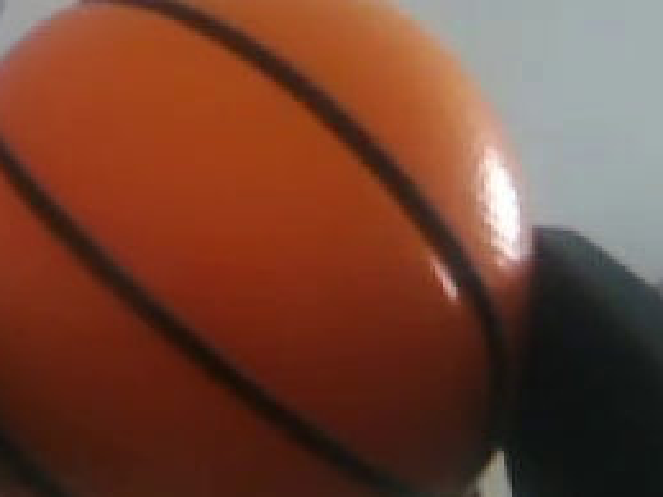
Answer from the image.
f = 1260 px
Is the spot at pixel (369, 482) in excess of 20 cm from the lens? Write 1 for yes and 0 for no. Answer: 0
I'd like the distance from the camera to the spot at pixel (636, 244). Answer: The camera is separated from the spot at pixel (636, 244) by 66.0 cm.
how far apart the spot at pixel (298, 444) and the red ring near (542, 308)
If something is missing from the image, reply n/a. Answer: n/a
